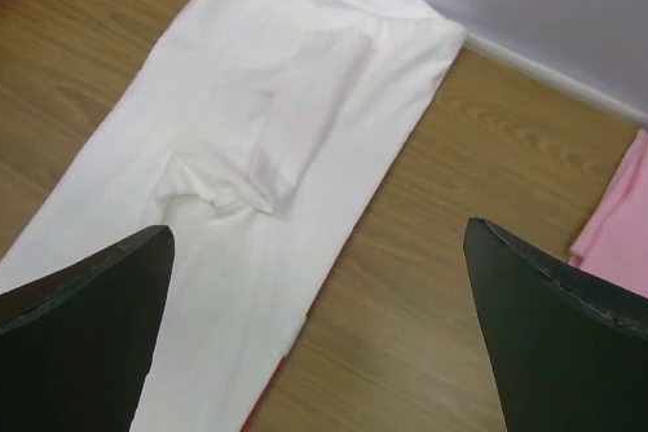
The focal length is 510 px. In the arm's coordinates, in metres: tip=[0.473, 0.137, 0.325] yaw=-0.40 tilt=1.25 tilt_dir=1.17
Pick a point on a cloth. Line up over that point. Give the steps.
Cloth: pixel (252, 137)
Spot straight below the gripper: (325, 321)
Offset right in the image ~ -0.066 m
Offset up in the image ~ 0.161 m
Image right, in the arm's axes = (cos(yaw), sin(yaw)) = (cos(-0.40), sin(-0.40)) = (0.921, -0.389)
Image up, in the arm's axes = (-sin(yaw), cos(yaw)) = (0.389, 0.921)
Move = offset right * image right + offset up * image up = -0.066 * (0.921, -0.389) + 0.161 * (0.389, 0.921) = (0.002, 0.174) m
New position = tip + move = (0.473, 0.137) + (0.002, 0.174) = (0.475, 0.311) m
Distance to move = sqrt(0.002**2 + 0.174**2) = 0.174 m
Lined up before the move (within 0.02 m)? 0.174 >= 0.02, so no
